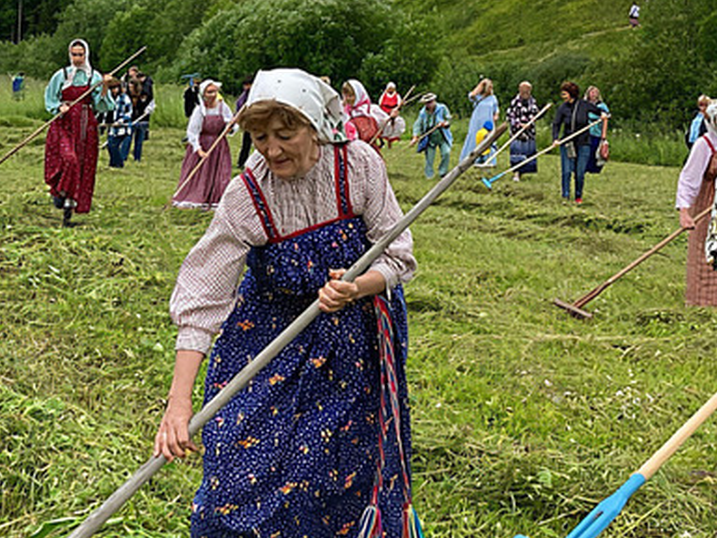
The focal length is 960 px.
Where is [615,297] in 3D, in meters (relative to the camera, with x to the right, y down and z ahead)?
(2.21, 0.24, 8.67)

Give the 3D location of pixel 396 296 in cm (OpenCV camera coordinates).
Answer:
(13, 9, 332)

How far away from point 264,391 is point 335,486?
0.39 meters

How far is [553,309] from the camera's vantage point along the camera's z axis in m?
8.20

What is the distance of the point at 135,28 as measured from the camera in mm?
54923

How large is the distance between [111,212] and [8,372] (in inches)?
264

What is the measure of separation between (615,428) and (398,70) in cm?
3099

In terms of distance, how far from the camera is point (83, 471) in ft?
13.3

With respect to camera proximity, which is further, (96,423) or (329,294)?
(96,423)

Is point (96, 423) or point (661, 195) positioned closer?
point (96, 423)

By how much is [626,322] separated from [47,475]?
5.11m

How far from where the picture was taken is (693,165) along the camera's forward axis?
8.10 m

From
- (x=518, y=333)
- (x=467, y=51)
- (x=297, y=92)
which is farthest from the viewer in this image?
(x=467, y=51)

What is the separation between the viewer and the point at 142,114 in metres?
18.7

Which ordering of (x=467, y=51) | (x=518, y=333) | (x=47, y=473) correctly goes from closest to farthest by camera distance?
(x=47, y=473), (x=518, y=333), (x=467, y=51)

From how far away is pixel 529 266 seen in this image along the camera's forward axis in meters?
10.0

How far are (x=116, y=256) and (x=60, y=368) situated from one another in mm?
2942

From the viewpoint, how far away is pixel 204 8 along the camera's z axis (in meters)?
56.8

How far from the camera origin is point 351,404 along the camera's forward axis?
3.22m

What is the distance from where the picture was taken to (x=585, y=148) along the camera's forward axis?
49.8 ft

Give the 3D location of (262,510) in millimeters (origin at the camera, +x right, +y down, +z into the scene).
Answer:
(-318, 785, 3171)

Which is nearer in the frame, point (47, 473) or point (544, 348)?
point (47, 473)

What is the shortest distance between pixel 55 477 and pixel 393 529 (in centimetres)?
155
